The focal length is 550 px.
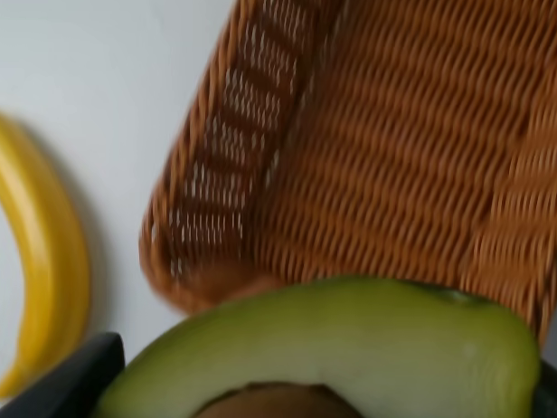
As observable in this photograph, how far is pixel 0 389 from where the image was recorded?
1.178 feet

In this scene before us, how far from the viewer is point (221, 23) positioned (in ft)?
1.141

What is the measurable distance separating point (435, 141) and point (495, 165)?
37 mm

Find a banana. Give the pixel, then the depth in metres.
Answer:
(40,251), 0.346 metres

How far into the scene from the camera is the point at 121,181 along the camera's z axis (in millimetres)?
360

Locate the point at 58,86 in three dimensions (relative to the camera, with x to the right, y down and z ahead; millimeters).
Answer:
(-146, -82, 371)

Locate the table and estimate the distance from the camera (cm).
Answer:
(99, 62), 36.5 cm

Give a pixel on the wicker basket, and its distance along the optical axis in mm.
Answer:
(379, 152), 338 mm

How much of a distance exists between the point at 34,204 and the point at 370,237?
0.209 m

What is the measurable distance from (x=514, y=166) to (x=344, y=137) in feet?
0.326

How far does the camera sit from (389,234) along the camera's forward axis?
33.4 cm

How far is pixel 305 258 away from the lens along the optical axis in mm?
343

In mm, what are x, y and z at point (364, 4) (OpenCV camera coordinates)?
(53, -126, 342)

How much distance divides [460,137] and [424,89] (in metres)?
0.036

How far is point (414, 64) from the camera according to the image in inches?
13.24

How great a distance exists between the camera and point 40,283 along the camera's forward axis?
1.133ft

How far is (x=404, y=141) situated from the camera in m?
0.336
